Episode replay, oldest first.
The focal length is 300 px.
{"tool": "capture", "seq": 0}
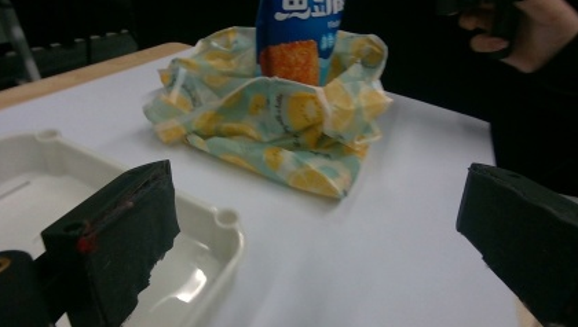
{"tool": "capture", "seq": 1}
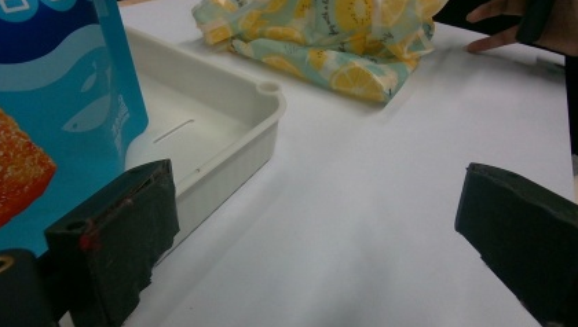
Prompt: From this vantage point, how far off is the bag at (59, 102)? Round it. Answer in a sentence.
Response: The bag at (59, 102) sits 11 cm from the camera.

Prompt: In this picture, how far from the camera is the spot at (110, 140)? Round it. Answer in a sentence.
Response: From the lens, the spot at (110, 140) is about 15 cm away.

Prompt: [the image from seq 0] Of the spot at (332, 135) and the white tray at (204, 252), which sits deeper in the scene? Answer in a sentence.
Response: In terms of distance to the camera, between the spot at (332, 135) and the white tray at (204, 252) the larger belongs to the spot at (332, 135).

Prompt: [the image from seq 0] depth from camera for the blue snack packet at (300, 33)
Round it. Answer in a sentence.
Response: The range from the camera to the blue snack packet at (300, 33) is 29 cm.

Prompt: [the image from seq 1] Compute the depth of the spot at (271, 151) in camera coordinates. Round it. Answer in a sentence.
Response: The range from the camera to the spot at (271, 151) is 19 cm.

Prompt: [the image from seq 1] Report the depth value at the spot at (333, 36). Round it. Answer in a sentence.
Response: The distance between the camera and the spot at (333, 36) comes out to 27 cm.

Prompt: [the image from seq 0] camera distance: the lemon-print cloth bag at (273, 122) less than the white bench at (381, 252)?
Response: no

